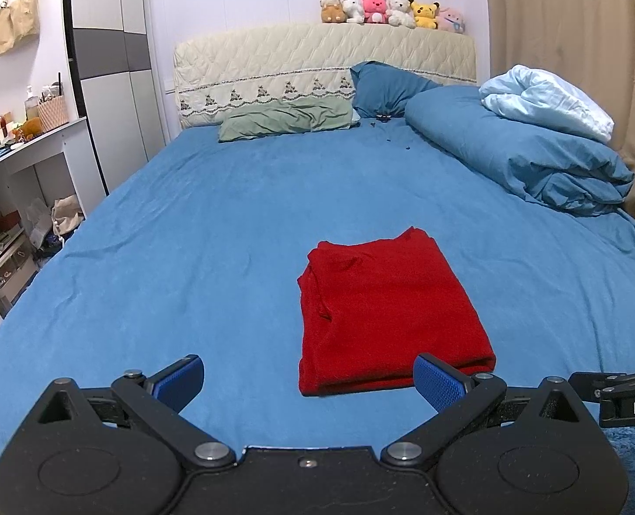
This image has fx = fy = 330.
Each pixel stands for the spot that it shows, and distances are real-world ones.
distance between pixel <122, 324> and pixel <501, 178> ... 37.2 inches
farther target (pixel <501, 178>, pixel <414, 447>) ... Pixel <501, 178>
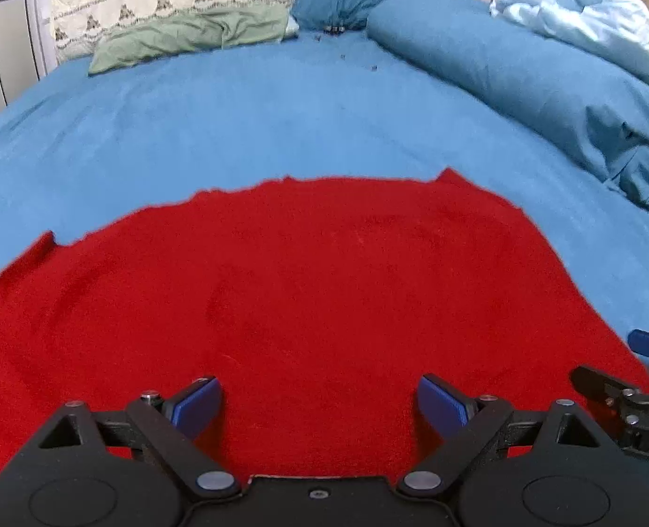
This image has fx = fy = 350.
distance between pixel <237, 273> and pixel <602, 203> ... 17.7 inches
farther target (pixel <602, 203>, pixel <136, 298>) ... Pixel <602, 203>
